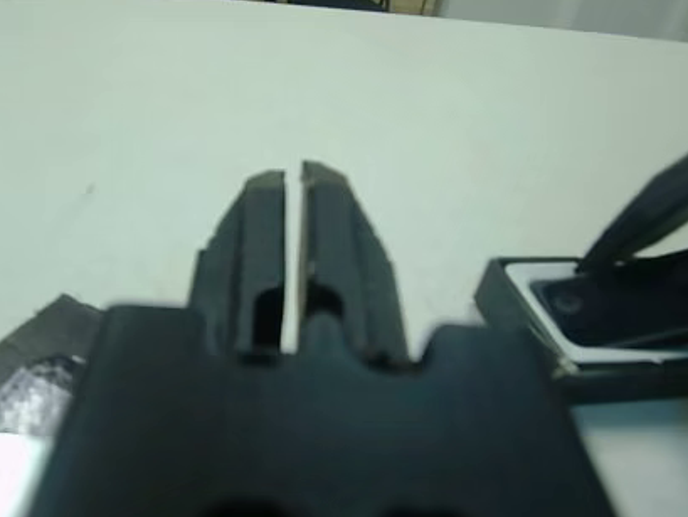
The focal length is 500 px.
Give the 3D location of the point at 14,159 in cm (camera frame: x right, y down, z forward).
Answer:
(-16.5, -4.9, 23.0)

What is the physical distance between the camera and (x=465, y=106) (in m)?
0.384

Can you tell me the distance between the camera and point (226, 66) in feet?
1.252

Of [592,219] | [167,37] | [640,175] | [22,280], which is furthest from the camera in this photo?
[167,37]

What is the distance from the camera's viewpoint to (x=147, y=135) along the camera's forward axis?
0.889 ft

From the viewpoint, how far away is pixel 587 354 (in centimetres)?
15.9

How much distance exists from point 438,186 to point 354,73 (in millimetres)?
185

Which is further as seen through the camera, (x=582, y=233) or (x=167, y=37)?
(x=167, y=37)

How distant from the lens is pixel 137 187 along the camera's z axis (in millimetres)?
227

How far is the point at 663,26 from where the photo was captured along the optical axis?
8.280ft

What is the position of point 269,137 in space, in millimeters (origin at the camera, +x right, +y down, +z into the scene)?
(-44, -73, 293)

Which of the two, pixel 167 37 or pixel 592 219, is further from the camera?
pixel 167 37

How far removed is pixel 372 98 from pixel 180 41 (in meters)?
0.188

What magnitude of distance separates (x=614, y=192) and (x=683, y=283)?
0.459 ft

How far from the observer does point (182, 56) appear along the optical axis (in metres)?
0.387

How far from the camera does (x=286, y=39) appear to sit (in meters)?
0.468

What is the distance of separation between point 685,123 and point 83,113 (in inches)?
18.06
